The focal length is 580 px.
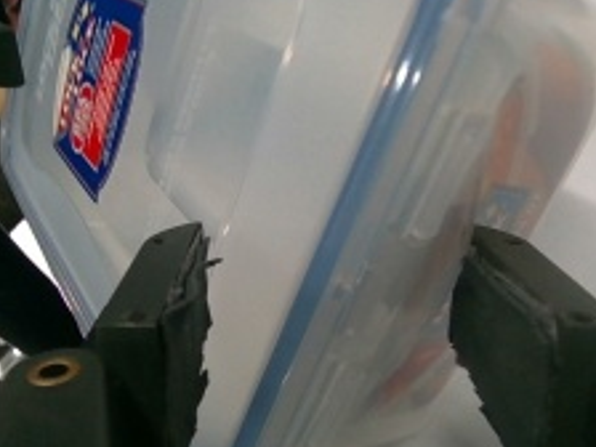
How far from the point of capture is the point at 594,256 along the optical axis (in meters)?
0.151

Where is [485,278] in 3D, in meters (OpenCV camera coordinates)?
(0.028, 0.008, 0.086)

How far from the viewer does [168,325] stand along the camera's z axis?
0.231ft

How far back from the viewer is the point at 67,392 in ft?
0.197

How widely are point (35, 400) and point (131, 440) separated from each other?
0.054ft

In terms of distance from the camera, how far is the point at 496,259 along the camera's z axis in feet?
0.288

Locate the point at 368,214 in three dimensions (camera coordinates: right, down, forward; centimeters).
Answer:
(1.0, -0.1, 8.2)

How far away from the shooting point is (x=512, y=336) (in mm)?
78

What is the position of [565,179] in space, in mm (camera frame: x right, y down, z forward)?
(74, -12, 163)

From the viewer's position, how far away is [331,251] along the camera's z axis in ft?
0.273

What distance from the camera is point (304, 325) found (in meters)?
0.087

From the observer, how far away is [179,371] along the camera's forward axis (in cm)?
7.4

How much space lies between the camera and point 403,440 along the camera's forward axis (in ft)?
0.505
